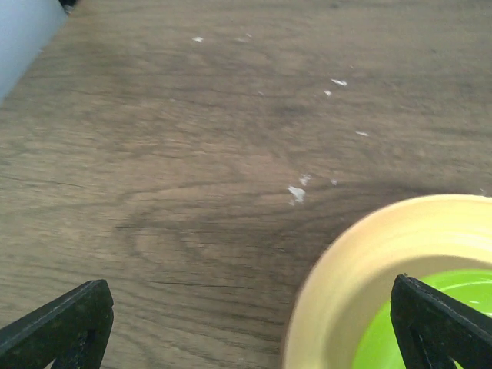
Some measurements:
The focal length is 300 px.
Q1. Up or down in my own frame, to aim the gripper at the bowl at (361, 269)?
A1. For pointing at the bowl at (361, 269), the required vertical shift in the end effector's frame is down.

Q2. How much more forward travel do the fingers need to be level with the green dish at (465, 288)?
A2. 5.0 cm in the pointing direction.

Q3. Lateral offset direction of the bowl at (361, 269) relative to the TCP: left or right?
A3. Right for the bowl at (361, 269).

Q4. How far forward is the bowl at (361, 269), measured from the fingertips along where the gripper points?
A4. 6.1 cm or so.

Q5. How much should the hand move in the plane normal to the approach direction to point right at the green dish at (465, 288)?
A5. You'd move 11.5 cm to the right and 4.4 cm down.

